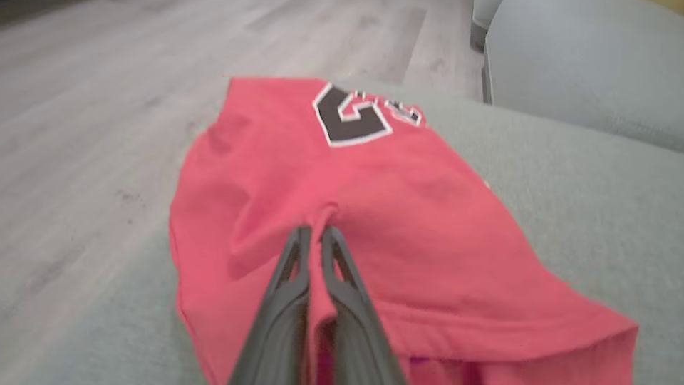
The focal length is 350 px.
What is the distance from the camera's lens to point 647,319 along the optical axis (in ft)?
0.61

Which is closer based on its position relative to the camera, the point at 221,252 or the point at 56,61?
the point at 221,252

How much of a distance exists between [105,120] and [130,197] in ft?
1.12

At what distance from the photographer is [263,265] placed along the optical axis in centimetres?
14.2

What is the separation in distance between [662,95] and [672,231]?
421 millimetres

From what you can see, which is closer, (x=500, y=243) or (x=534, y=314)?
(x=534, y=314)

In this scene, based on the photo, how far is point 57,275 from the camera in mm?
570

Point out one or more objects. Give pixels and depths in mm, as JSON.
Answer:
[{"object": "garment", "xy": [401, 226], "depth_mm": 163}]

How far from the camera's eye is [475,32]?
1.70m

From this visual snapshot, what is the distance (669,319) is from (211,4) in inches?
80.77

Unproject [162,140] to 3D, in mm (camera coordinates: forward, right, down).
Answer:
(893, -477, -140)

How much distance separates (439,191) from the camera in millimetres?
189

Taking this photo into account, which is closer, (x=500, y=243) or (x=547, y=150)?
(x=500, y=243)

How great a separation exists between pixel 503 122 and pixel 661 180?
13.3cm

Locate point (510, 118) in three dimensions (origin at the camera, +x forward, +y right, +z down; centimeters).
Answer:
(35.8, 16.6, -7.3)

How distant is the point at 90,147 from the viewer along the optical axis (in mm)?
834

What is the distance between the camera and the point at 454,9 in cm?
225.9

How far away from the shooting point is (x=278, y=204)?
0.16 metres
